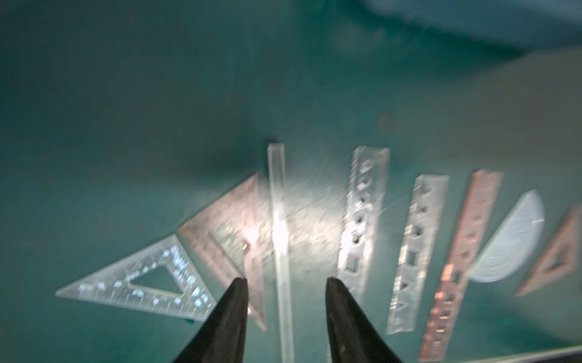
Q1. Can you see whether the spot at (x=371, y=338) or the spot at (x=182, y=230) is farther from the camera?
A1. the spot at (x=182, y=230)

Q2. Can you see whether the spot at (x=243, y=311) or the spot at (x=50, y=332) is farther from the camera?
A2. the spot at (x=50, y=332)

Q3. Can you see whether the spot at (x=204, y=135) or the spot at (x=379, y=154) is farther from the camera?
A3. the spot at (x=379, y=154)

